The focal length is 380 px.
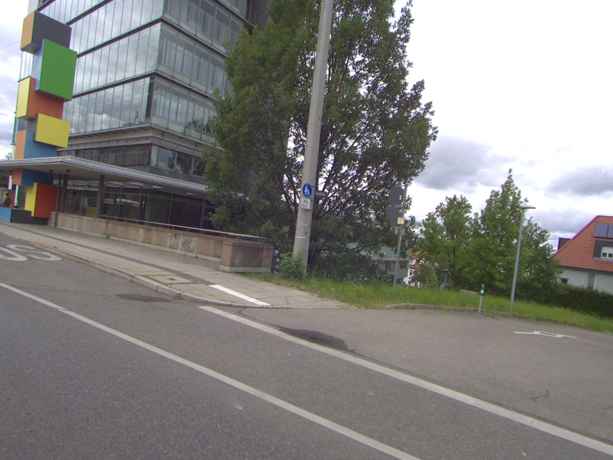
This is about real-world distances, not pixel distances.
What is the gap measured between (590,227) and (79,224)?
174ft

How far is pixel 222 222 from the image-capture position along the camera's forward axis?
52.2ft

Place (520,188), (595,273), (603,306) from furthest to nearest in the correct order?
(595,273)
(603,306)
(520,188)

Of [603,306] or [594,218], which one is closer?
[603,306]

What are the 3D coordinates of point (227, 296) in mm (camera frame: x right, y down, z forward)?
(-1700, 1378, 8052)

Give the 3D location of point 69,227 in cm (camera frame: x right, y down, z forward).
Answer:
(-1374, -11, 2146)

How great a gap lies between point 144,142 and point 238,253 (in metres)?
16.7

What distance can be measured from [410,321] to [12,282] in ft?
27.3

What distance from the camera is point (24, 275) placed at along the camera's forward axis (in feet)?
26.2

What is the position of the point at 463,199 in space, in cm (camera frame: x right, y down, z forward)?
(1219, -224, 3001)

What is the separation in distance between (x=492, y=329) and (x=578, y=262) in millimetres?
43063

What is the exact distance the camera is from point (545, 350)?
300 inches

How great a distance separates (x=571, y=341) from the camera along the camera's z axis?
9.83 meters

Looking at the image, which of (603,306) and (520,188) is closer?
(520,188)

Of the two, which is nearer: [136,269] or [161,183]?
[136,269]

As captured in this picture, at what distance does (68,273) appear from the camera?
8833 mm

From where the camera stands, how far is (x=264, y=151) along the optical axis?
14.3m

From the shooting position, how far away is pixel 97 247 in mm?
13618

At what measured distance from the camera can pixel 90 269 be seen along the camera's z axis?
31.5 ft

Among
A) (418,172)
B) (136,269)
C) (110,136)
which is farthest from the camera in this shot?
(110,136)

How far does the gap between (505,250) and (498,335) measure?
17170mm

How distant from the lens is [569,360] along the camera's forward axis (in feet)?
23.2

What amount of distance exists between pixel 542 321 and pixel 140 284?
14.9 meters
